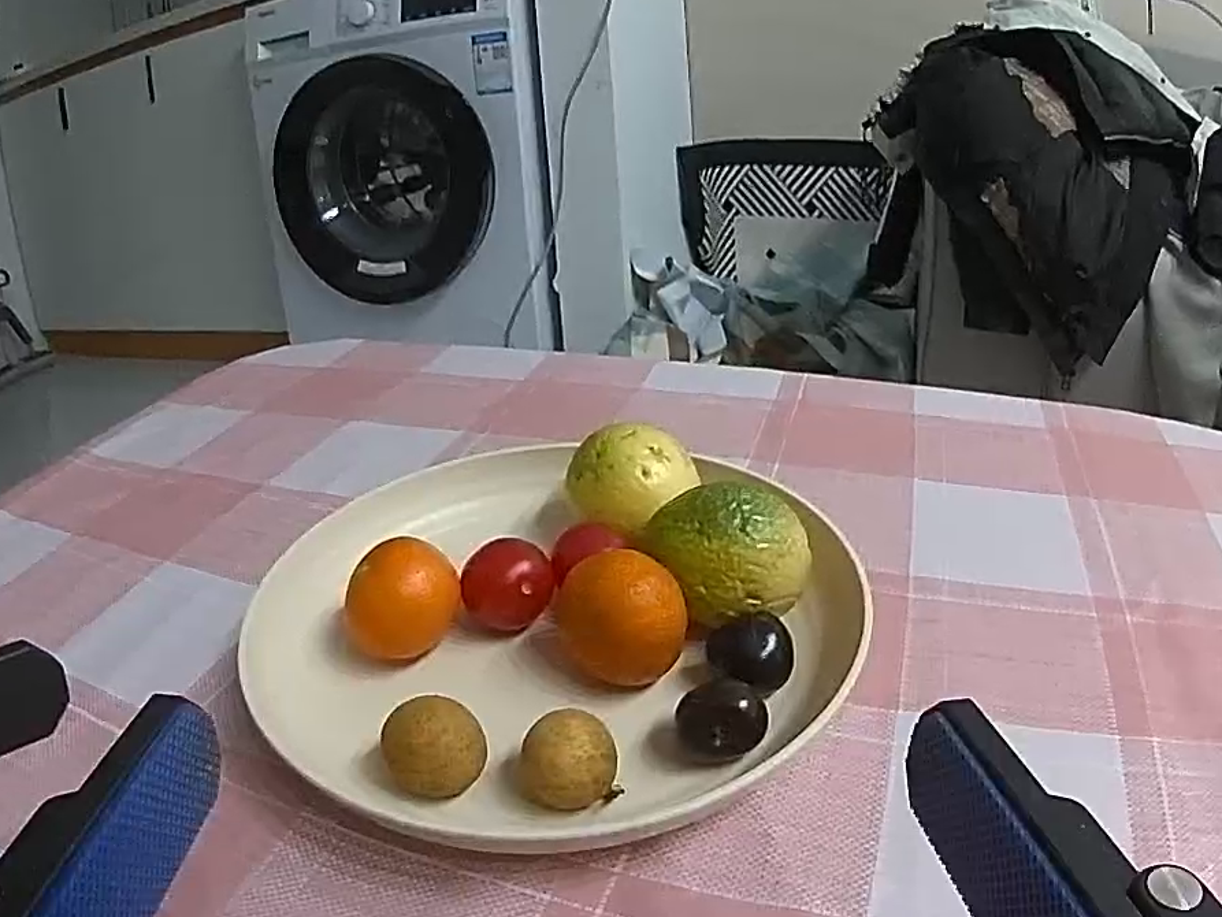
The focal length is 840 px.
Would the washing machine at [398, 82] be in the half of this photo touching the neighbouring image if the neighbour went on the left?
(1) no
(2) yes
(2)
Splitting the image down the middle, would the right piece hold less or more of the plate at [315, 694] than the left piece?
(1) more
(2) less
(2)
Suppose a robot must pull the plate at [315, 694], not push it, so it ends up further off-centre in the image. Which side of the plate at [315, 694] should the gripper hold, left or right?
(1) left
(2) right
(1)
